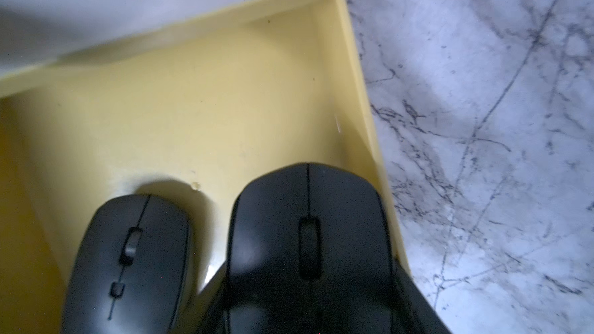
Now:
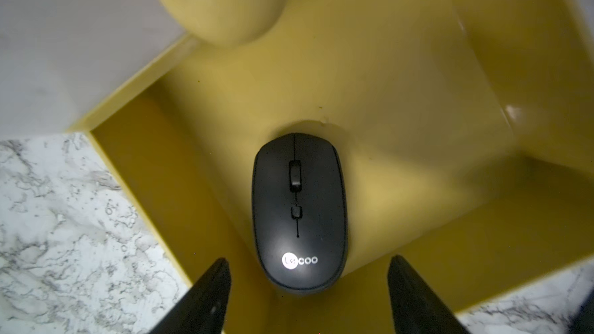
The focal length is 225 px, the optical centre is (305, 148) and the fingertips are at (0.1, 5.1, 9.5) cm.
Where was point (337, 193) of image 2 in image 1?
[174, 275]
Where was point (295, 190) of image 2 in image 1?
[125, 263]
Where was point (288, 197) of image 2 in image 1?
[113, 269]
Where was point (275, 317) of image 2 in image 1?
out of view
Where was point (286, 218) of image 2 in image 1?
[104, 294]
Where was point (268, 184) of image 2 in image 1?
[97, 249]
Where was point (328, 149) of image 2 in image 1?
[181, 222]
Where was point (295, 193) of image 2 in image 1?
[123, 266]
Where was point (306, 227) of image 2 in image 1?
[123, 309]
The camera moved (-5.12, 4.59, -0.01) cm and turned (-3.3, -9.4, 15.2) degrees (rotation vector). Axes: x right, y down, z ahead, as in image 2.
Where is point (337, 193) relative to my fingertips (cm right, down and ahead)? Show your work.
Same point in image 1: (174, 275)
Lens distortion: small
Corrected for the turn = (174, 275) rotated by (3.3, 9.4, -15.2) degrees = (254, 273)
Parallax in x = 254 − 337 = -83 px
Pixels from centre = 254 − 305 = -51 px
Depth = (focal length × move right − pixels from centre × move ahead) / parallax = (225 × (-5.12) − (-51) × (-0.01)) / (-83) = (-1152 − 0.51) / (-83) = -1152.51 / (-83) = 13.9 cm
Right of the camera ≈ 2.0 cm
Down from the camera ≈ 2.6 cm
From the fingertips = (right, down, depth) − fingertips = (2.0, 2.6, 13.9) − (0.1, 5.1, 9.5) = (1.9, -2.5, 4.4) cm
If I closed now, would that point be between the fingertips? no
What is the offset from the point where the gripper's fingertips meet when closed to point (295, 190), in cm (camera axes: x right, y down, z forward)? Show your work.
Same point in image 1: (125, 263)
Lens distortion: small
Corrected for the turn = (125, 263) rotated by (3.3, 9.4, -15.2) degrees = (212, 270)
Parallax in x = 212 − 295 = -83 px
Pixels from centre = 212 − 305 = -93 px
Depth = (focal length × move right − pixels from centre × move ahead) / parallax = (225 × (-5.12) − (-93) × (-0.01)) / (-83) = (-1152 − 0.93) / (-83) = -1152.93 / (-83) = 13.9 cm
Right of the camera ≈ -0.6 cm
Down from the camera ≈ 2.4 cm
From the fingertips = (right, down, depth) − fingertips = (-0.6, 2.4, 13.9) − (0.1, 5.1, 9.5) = (-0.7, -2.7, 4.4) cm
If I closed now, would that point be between the fingertips? no
